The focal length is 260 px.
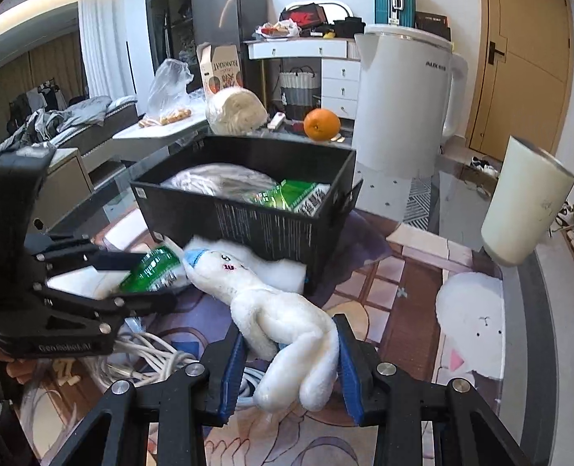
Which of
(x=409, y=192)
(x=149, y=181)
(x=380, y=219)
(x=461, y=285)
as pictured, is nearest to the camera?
(x=461, y=285)

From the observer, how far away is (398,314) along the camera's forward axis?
174mm

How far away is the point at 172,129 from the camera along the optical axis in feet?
3.046

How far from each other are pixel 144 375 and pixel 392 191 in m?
0.334

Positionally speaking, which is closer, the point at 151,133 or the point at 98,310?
the point at 98,310

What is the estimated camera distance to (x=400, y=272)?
0.206 meters

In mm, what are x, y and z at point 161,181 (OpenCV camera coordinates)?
(-125, -54, 232)

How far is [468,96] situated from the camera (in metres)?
1.522

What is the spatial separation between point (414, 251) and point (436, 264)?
0.083 feet

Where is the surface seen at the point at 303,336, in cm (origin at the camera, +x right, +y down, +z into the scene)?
(0.6, 3.9, 9.1)

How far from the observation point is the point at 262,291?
107 mm

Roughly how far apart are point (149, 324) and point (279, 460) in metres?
0.138

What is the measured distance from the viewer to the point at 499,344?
14.0 centimetres

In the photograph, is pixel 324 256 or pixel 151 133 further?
pixel 151 133

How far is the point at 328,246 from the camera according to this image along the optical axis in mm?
197

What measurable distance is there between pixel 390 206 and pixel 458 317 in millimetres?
158

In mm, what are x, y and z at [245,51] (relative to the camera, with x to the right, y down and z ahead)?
(-351, -1573, 1781)

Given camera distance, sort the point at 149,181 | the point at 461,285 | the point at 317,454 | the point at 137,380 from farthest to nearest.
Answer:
the point at 149,181
the point at 461,285
the point at 137,380
the point at 317,454

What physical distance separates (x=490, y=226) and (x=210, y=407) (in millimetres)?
296

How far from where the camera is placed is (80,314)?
0.376 ft

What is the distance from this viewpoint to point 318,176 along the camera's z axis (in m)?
0.255

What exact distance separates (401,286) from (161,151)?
0.509m

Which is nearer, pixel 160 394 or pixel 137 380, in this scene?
pixel 160 394
